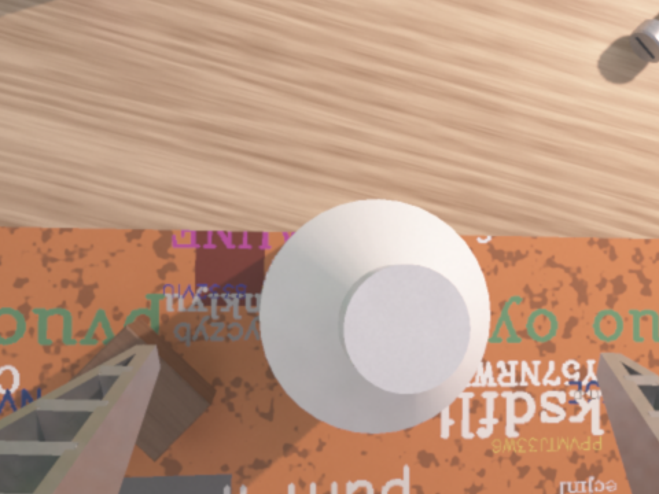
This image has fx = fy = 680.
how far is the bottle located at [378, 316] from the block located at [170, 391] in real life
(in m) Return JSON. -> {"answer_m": 0.130}
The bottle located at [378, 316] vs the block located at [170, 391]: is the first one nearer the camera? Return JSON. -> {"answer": true}
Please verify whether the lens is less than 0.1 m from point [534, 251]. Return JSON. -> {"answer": false}
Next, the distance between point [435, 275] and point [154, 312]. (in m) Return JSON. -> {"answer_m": 0.167}
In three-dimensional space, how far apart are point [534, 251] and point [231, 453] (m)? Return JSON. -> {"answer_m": 0.161}
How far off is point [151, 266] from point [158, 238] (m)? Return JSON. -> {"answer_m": 0.012}
